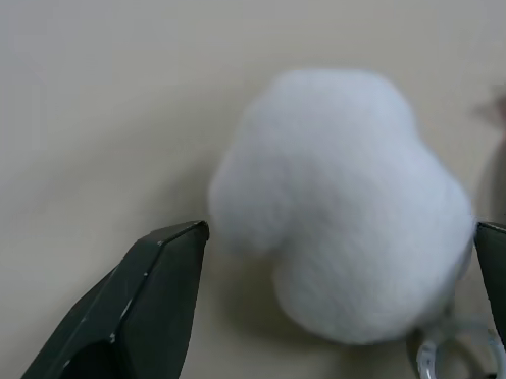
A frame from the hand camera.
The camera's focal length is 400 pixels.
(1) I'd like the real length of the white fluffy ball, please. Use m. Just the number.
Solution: 0.064
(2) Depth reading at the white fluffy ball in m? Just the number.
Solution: 0.078
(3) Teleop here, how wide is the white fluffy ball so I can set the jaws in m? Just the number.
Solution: 0.044
